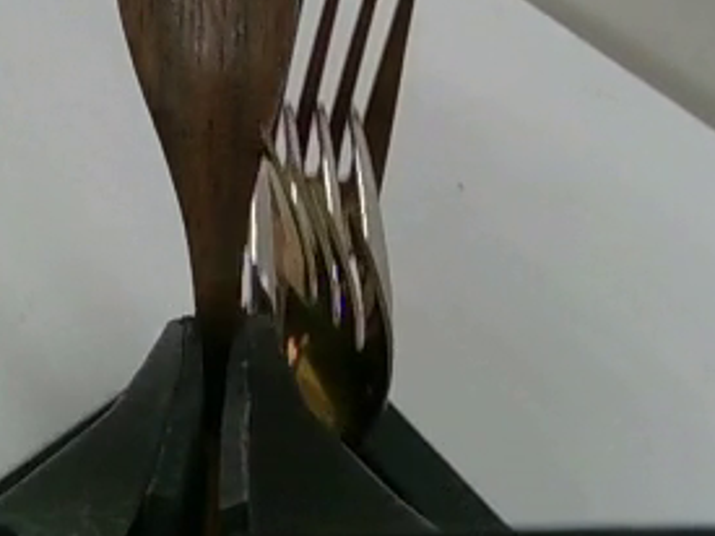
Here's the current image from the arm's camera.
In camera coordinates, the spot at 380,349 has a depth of 17.4 centimeters.
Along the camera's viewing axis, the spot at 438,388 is 33.2 centimeters out.
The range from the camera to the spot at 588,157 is 38.3 centimeters.
